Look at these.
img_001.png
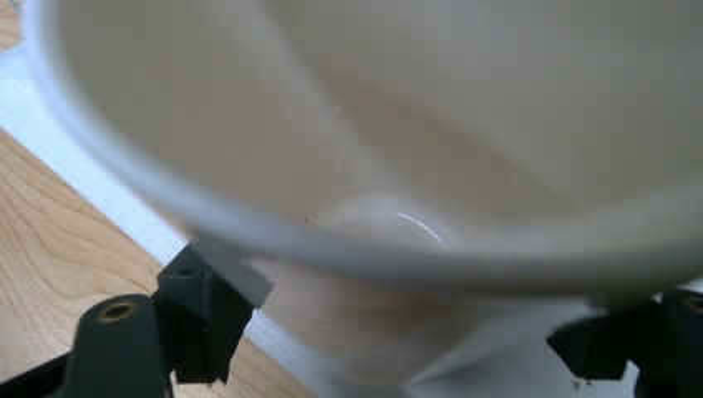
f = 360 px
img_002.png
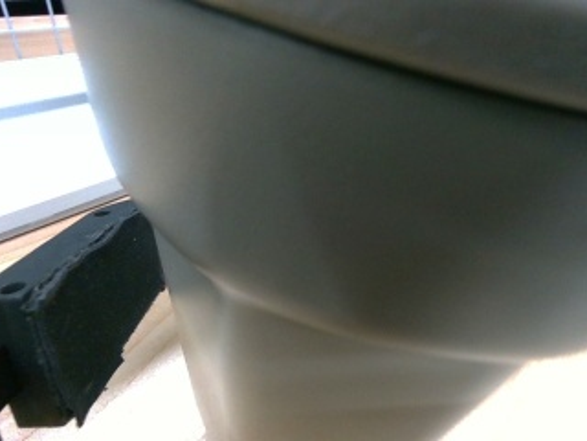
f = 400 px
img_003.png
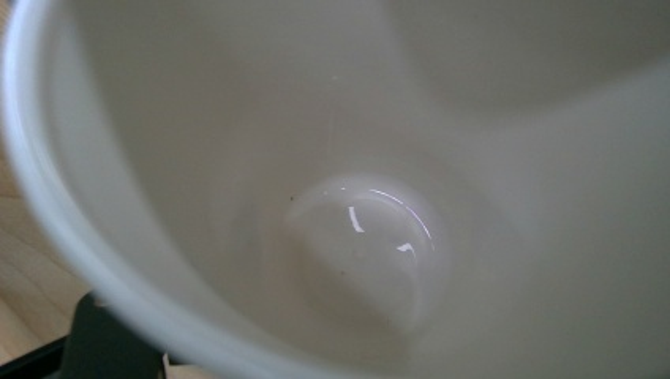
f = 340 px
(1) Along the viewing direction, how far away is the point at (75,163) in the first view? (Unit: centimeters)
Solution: 14.9 cm
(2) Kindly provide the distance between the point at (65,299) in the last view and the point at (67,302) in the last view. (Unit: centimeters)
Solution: 0.2 cm
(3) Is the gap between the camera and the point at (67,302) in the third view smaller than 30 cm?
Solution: yes
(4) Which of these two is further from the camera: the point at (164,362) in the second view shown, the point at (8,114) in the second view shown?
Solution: the point at (8,114) in the second view shown
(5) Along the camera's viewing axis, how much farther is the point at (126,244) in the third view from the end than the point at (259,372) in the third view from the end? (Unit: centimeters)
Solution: 2.4 cm
